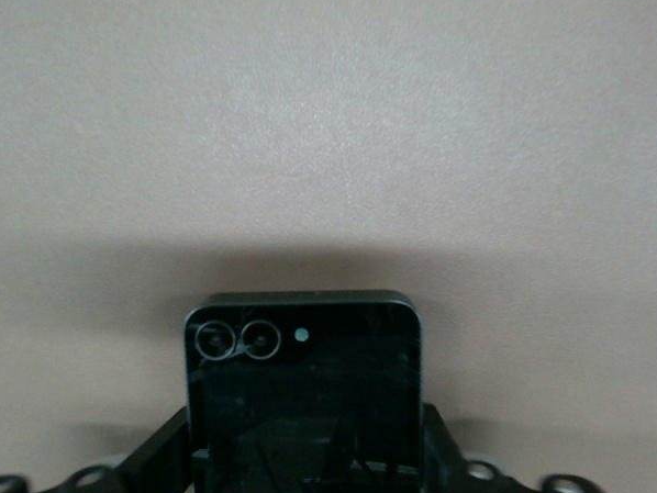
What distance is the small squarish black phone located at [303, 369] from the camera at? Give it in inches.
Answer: Roughly 4.8 in from the viewpoint.
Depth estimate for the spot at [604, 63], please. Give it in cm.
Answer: Roughly 12.9 cm.
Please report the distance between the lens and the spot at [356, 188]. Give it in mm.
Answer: It's 131 mm away.
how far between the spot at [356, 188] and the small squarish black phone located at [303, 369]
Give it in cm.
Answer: Straight line: 5.6 cm.
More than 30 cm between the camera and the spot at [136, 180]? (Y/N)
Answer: N.
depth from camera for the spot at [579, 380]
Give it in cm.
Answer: The depth is 13.9 cm.
